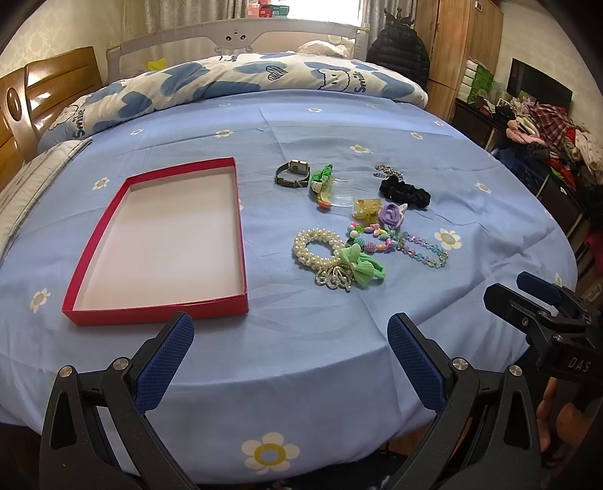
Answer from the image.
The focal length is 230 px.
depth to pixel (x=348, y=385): 158 mm
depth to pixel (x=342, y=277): 230 mm
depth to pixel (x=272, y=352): 176 mm
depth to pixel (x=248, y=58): 808 mm
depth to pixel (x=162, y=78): 644 mm
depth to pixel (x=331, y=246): 267 mm
